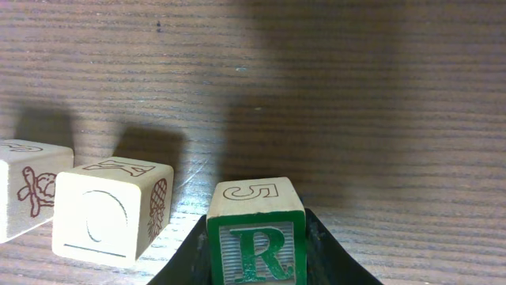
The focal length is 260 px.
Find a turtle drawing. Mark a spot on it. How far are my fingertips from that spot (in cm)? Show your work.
Where the fingertips would meet: pixel (249, 235), depth ≈ 9.5 cm
Turtle drawing: pixel (44, 190), depth ≈ 10.0 cm
Forward = object depth - fingertip depth = 10.0 - 9.5 = 0.5 cm
Right of the fingertips ≈ -8.1 cm
Down from the fingertips ≈ -1.5 cm
Distance = √(forward² + right² + down²) = √(0.5² + (-8.1)² + (-1.5)²) = 8.3 cm
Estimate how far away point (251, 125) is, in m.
0.11
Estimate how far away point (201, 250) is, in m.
0.07
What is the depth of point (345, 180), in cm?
10.7
